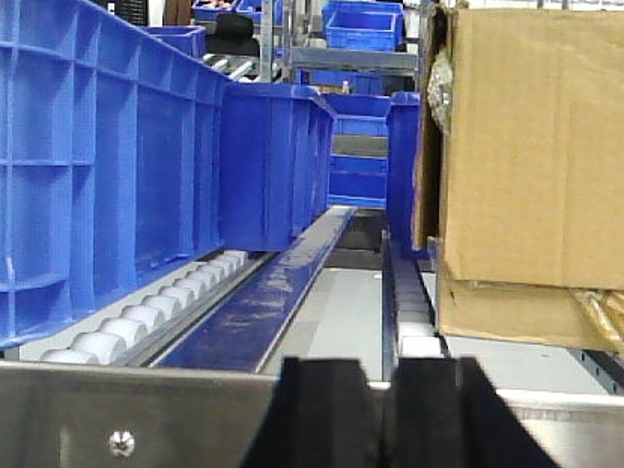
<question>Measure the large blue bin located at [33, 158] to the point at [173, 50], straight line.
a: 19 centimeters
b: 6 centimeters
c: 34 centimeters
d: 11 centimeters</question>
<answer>a</answer>
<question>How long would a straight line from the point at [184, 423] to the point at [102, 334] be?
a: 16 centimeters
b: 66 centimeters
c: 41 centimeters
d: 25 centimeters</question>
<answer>a</answer>
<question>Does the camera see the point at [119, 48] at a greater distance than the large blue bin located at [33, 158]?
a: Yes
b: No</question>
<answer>a</answer>
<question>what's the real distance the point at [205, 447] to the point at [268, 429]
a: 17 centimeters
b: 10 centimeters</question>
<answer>a</answer>
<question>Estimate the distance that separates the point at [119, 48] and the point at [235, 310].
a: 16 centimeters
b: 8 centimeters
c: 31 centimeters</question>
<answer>a</answer>
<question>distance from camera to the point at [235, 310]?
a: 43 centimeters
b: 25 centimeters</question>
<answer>a</answer>
